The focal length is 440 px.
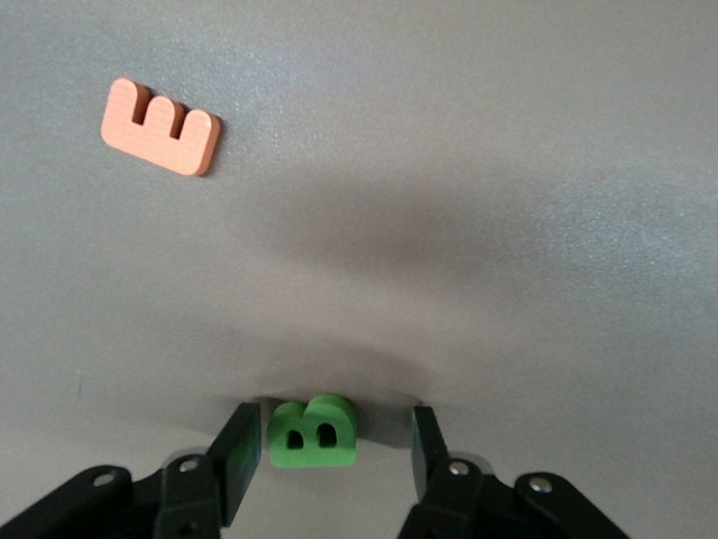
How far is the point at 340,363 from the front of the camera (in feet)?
0.506

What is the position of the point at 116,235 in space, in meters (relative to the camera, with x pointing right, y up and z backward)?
(-0.083, 0.013, -0.145)

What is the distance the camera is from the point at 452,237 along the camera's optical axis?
0.143m

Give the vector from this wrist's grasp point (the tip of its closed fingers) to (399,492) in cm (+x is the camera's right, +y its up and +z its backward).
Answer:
(2.5, -2.2, -0.2)

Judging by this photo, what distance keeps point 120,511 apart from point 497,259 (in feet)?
0.415

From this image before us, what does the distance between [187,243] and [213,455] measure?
0.222ft

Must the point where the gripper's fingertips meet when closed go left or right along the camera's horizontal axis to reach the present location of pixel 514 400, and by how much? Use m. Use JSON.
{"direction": "right", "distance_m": 0.065}

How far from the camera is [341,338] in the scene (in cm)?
15.2

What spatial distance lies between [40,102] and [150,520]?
0.128m

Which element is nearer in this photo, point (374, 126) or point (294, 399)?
point (374, 126)

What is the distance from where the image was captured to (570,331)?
150 mm

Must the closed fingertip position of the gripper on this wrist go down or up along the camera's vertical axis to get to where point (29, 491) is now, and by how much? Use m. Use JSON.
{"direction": "down", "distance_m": 0.023}

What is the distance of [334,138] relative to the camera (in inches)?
5.36

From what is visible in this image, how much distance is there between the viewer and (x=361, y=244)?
0.472ft

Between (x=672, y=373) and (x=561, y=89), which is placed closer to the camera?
(x=561, y=89)

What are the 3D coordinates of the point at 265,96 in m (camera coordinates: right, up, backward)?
(-0.030, 0.055, -0.134)

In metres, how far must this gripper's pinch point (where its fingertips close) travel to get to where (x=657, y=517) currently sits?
0.129

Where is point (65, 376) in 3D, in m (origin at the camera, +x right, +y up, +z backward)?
(-0.109, -0.038, -0.158)

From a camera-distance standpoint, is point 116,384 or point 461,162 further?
point 116,384

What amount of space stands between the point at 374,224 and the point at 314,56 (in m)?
0.054

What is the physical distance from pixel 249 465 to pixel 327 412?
0.031 m

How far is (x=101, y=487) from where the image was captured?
102 millimetres

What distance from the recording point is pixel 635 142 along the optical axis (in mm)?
135

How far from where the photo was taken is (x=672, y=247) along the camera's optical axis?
142mm
